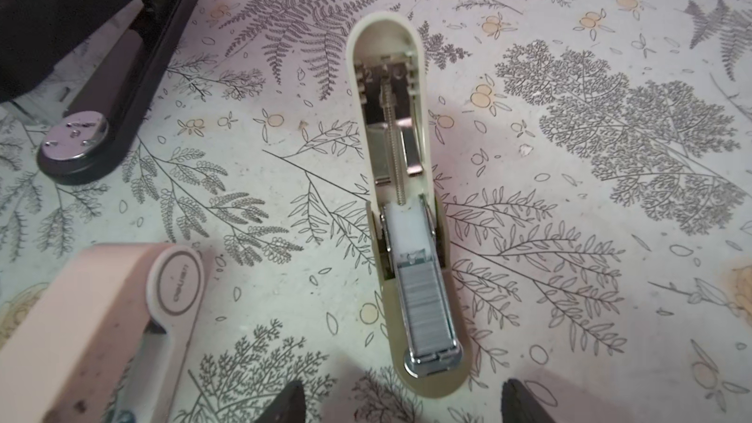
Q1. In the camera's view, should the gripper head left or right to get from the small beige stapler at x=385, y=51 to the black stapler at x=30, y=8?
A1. left

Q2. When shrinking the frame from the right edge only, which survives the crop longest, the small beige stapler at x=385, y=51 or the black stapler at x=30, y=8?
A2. the black stapler

